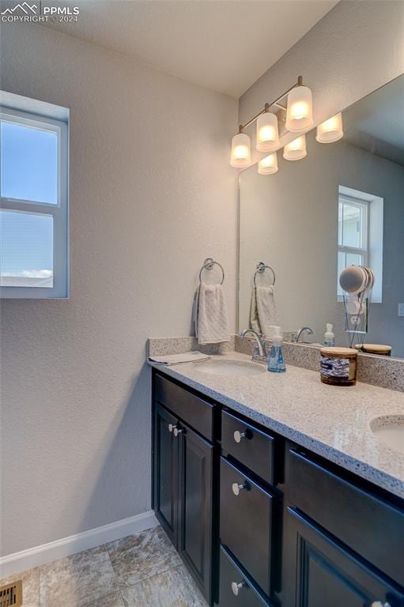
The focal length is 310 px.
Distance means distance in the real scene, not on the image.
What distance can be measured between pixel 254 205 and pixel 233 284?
0.47 metres

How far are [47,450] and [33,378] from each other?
34cm

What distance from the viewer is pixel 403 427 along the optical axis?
33.8 inches

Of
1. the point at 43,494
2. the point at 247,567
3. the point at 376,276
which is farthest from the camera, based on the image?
the point at 43,494

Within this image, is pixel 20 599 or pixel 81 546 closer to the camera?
pixel 20 599

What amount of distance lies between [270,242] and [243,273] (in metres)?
0.26

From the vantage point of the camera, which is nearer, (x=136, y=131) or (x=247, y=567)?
(x=247, y=567)

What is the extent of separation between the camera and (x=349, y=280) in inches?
50.7

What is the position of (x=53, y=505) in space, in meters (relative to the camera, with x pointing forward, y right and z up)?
(1.45, -0.69, -0.93)

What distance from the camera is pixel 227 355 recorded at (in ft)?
5.93

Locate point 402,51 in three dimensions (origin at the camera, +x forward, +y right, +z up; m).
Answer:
(1.08, 0.69, 0.87)

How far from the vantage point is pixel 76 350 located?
4.91 feet

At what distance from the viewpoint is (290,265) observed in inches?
63.1

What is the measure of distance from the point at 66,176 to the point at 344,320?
1470 mm

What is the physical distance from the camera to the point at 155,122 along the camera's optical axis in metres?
1.67

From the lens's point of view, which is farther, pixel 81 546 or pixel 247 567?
pixel 81 546

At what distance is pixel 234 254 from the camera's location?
1.92 metres

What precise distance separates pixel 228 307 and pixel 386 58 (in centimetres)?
130

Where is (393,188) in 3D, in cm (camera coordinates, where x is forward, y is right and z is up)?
(114, 69, 42)

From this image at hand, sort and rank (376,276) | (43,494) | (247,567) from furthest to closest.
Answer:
(43,494) > (376,276) > (247,567)

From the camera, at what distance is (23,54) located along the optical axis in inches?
54.1

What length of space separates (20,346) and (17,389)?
0.19 metres

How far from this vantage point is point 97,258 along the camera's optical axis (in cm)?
153
